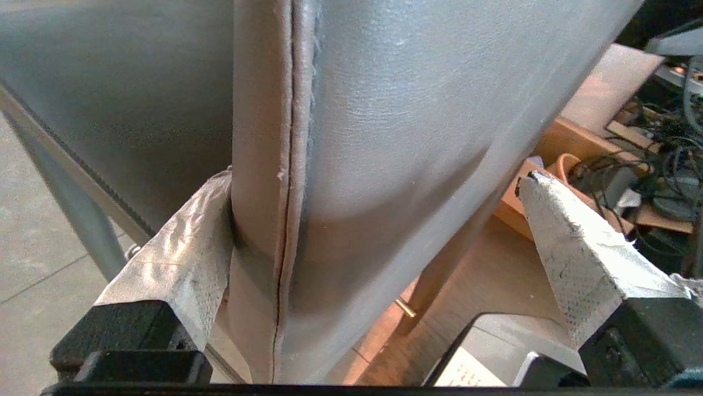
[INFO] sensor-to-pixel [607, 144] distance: 84.9 cm
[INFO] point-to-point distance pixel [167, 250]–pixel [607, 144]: 101.6 cm
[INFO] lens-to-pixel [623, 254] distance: 8.9 cm
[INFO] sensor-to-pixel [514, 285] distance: 89.5 cm
